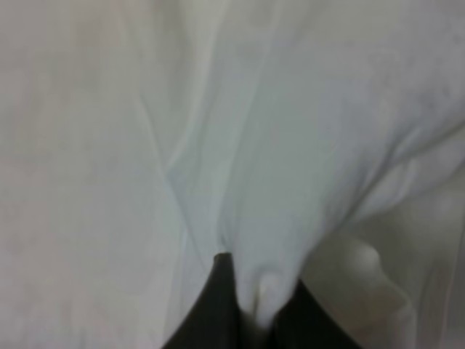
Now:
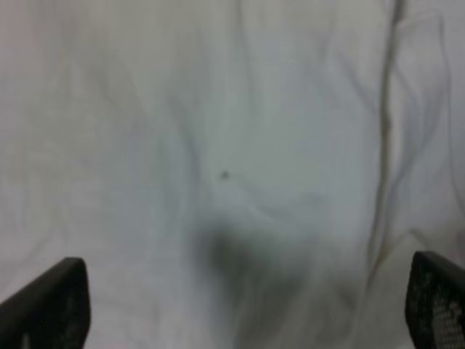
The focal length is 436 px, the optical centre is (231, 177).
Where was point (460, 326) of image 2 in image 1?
on the gripper
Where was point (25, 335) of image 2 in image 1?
on the gripper
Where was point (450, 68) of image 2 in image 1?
out of view
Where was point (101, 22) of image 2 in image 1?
[268, 55]
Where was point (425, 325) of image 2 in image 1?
on the gripper
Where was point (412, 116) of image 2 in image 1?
out of view
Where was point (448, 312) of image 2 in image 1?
on the gripper
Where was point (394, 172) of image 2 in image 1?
out of view
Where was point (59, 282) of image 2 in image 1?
on the gripper
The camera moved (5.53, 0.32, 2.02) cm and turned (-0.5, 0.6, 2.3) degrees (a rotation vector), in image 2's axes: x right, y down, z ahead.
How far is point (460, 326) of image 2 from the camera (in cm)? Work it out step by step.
In image 1: it moves with the camera, so can't triangulate
Depth by eye ≈ 9.6 cm
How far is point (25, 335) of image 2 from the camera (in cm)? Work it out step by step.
In image 1: it moves with the camera, so can't triangulate
Depth by eye ≈ 8.7 cm
